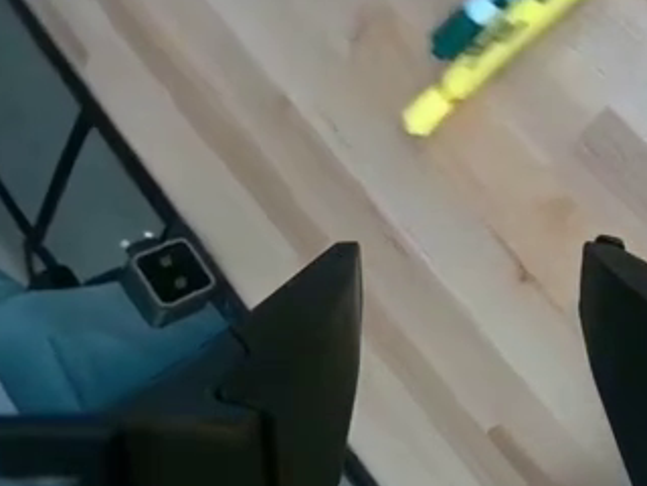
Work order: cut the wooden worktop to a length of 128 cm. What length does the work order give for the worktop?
128 cm
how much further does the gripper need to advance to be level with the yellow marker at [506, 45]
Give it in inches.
Approx. 8.1 inches
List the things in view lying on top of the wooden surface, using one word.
Markers
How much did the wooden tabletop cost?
I can't tell the tabletop's price from the photo.
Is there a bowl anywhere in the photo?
No, there is no bowl in view.
